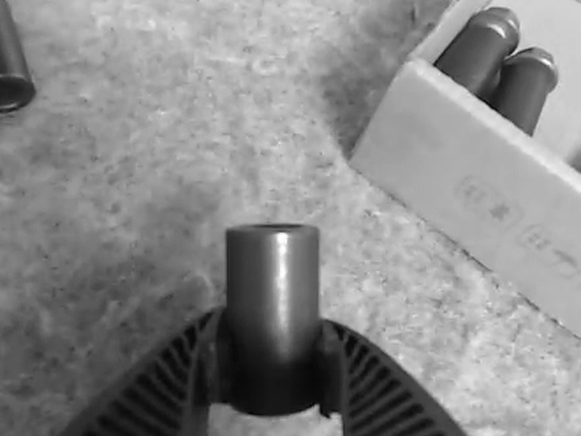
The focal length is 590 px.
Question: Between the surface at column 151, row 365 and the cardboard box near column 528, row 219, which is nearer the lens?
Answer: Pretty sure it's the surface at column 151, row 365.

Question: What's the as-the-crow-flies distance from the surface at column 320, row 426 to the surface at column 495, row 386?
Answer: Roughly 0.054 meters.

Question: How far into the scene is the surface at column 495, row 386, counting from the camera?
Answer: Its depth is about 0.173 meters.

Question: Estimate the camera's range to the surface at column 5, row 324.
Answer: I'd say 0.154 meters.

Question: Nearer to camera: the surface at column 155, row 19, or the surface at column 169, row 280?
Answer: Going with the surface at column 169, row 280.

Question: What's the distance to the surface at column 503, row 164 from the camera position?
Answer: Looks like 0.156 meters.

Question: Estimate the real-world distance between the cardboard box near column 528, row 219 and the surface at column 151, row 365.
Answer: Looks like 0.111 meters.

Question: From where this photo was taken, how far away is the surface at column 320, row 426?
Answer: Close to 0.159 meters.

